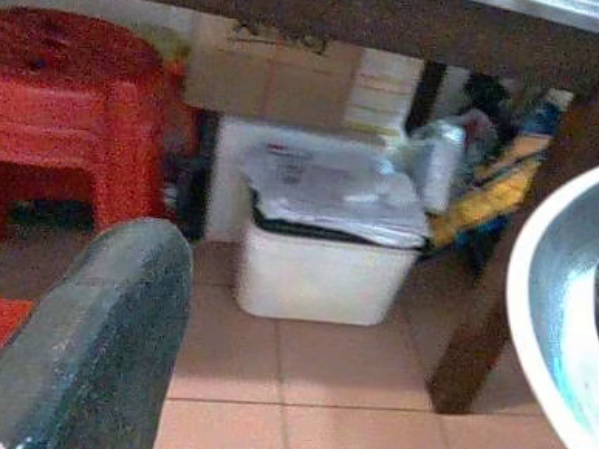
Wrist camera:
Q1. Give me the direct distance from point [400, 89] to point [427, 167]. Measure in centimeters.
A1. 16.1 cm

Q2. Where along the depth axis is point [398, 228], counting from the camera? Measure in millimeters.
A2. 1040 mm

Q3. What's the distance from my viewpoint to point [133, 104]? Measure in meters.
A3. 0.819 m

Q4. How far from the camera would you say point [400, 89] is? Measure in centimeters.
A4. 119.5 cm

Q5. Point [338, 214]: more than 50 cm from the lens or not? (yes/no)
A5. yes

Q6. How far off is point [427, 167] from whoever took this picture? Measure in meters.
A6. 1.180 m

